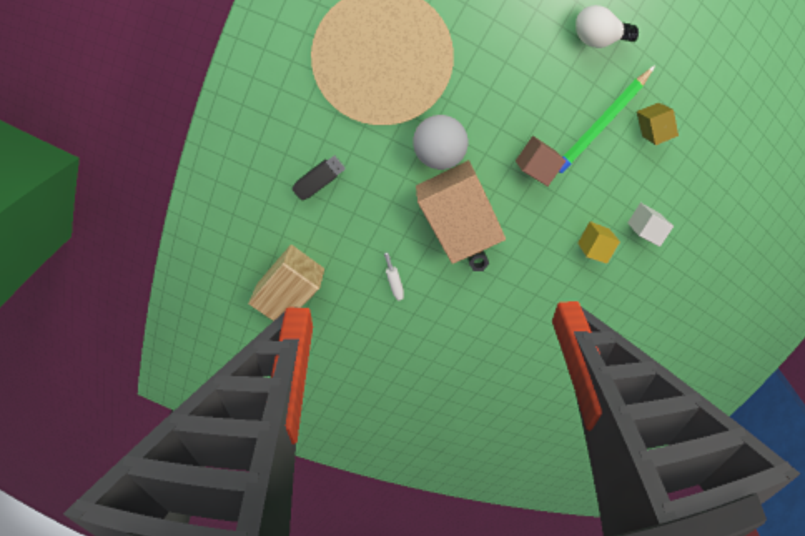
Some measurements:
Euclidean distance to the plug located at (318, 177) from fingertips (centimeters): 26.1
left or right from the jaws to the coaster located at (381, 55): left
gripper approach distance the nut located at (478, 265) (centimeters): 22.8
